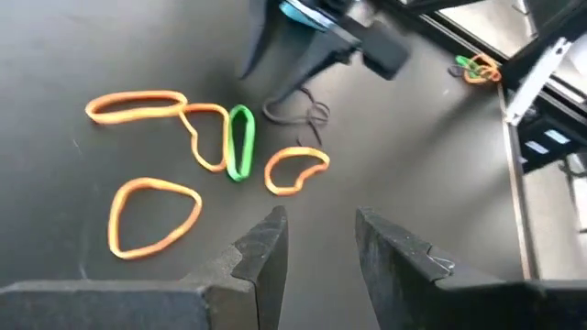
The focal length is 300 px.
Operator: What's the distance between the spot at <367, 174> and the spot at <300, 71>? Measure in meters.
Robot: 0.13 meters
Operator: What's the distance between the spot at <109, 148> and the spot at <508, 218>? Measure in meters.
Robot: 0.43 meters
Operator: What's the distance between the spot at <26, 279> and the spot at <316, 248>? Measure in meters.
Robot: 0.19 meters
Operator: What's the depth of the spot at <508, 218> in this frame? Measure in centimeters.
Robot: 36 centimeters
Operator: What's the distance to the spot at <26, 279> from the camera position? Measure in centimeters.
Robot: 17 centimeters
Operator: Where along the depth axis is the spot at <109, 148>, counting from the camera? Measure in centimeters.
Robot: 22 centimeters
